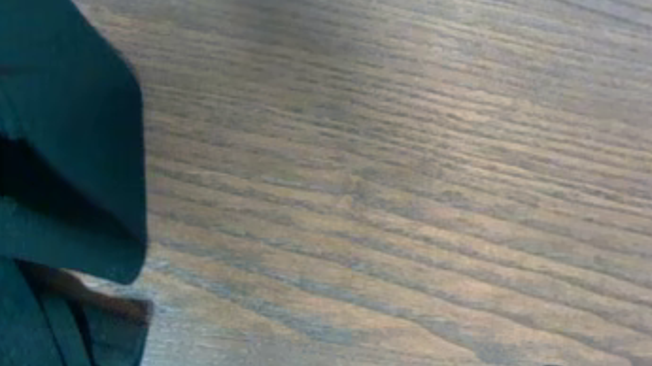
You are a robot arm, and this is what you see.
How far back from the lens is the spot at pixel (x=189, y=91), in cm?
29.7
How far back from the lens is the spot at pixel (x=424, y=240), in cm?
31.1
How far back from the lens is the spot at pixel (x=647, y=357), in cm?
32.7
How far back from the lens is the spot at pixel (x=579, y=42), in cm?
35.7
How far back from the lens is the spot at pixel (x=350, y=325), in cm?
29.3
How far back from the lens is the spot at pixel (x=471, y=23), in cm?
34.4
